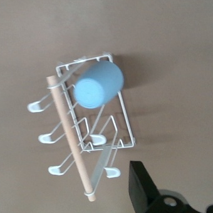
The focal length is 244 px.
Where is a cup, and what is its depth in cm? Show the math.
Location: (98, 86)
Edge pixels: (84, 71), (111, 98)
Apparent span = sqrt((111 - 84)^2 + (98 - 71)^2) = 38 px
Physical span ≈ 6.6 cm
Depth = focal length * physical span / apparent span = 244 * 6.6 / 38 = 42.4 cm
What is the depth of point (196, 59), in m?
0.479
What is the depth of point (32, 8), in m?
0.561
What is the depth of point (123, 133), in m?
0.583
